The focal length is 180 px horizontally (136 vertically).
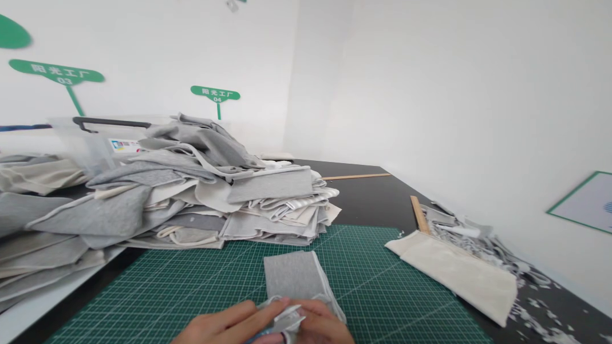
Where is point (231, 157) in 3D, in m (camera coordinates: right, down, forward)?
(-0.202, -0.051, 0.484)

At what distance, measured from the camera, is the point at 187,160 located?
38.9cm

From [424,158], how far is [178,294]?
1.433 meters

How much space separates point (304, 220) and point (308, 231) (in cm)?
4.8

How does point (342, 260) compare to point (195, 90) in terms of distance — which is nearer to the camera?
point (342, 260)

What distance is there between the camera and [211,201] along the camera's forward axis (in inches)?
15.11

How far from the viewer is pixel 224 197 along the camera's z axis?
0.402 metres

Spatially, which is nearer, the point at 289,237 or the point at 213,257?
the point at 213,257

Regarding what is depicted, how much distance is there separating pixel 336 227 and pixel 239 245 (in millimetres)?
265

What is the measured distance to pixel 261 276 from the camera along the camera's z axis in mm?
324

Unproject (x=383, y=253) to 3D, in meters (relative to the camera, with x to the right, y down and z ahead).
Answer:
(0.188, 0.264, 0.414)

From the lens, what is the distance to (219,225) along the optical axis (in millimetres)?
409

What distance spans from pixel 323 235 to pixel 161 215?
1.239 ft

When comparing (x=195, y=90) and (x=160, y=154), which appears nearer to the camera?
(x=160, y=154)

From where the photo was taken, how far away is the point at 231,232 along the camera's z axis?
15.35 inches

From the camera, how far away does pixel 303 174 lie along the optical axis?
435 millimetres

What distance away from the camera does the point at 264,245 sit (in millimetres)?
402

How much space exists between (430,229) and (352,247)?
0.287 metres

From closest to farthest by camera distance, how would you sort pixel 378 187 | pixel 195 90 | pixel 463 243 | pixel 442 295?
pixel 442 295
pixel 463 243
pixel 378 187
pixel 195 90

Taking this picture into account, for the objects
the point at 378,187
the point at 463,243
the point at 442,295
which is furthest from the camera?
the point at 378,187

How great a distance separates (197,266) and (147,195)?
21.2cm

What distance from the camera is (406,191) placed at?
2.812 feet

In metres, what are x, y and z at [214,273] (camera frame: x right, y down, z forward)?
(-0.172, 0.256, 0.324)
